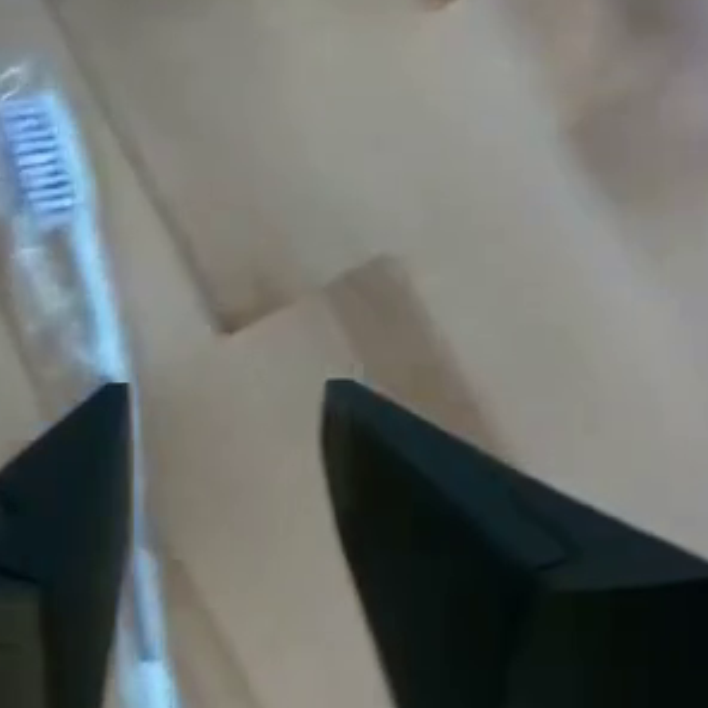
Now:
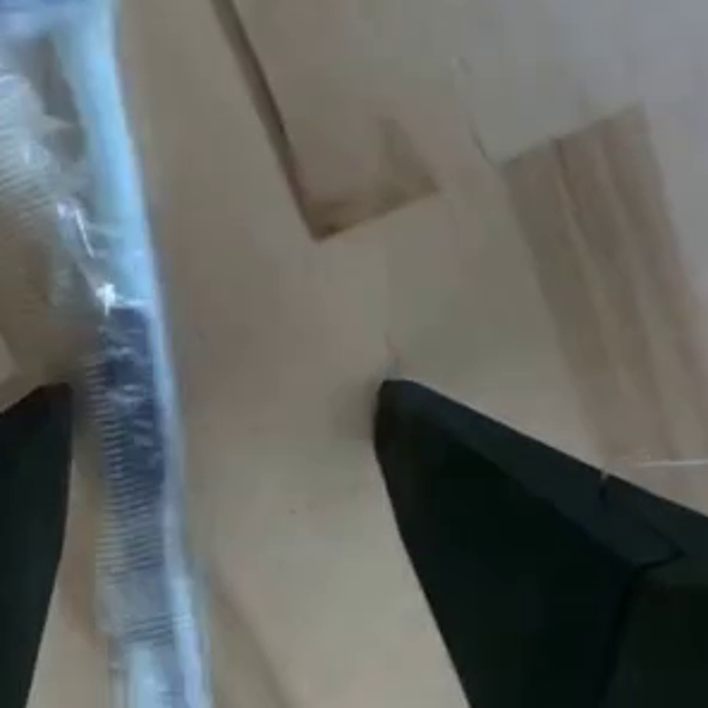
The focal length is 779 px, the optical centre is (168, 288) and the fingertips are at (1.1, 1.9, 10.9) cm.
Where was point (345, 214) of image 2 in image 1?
[240, 319]
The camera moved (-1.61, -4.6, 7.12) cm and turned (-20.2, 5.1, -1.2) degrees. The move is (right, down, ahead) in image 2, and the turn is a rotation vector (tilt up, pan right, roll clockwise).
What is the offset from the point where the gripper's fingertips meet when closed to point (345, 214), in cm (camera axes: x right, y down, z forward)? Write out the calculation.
In image 1: (240, 319)
Lens distortion: small
With the camera's turn undone = (240, 319) rotated by (20.2, -5.1, 1.2) degrees = (174, 37)
Shift in y = 37 − 214 = -177 px
Pixels from centre = 37 − 288 = -251 px
Depth = (focal length × move down − pixels from centre × move ahead) / shift = (779 × (-4.6) − (-251) × 7.12) / (-177) = (-3583.4 − (-1787.12)) / (-177) = -1796.28 / (-177) = 10.1 cm
Right of the camera = (x − centre x) × depth / focal length = (345 − 168) × 10.1 / 779 = 2.3 cm
Down from the camera = (y − centre y) × depth / focal length = (214 − 288) × 10.1 / 779 = -1.0 cm
Offset = (right, down, depth) − fingertips = (2.3, -1.0, 10.1) − (1.1, 1.9, 10.9) = (1.2, -2.9, -0.8) cm
Between the fingers? no
